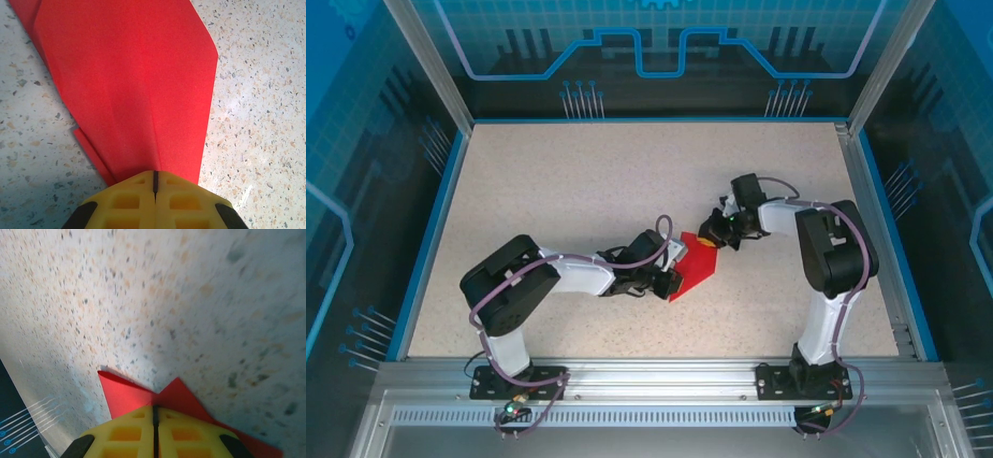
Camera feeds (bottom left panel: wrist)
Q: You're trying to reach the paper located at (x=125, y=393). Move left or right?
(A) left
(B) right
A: (A)
